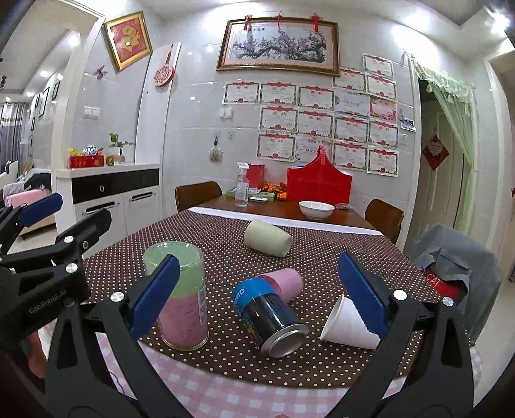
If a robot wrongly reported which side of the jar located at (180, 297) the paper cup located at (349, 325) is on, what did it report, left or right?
left
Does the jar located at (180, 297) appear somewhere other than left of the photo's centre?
no
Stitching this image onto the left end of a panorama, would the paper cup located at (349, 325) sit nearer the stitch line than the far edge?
yes
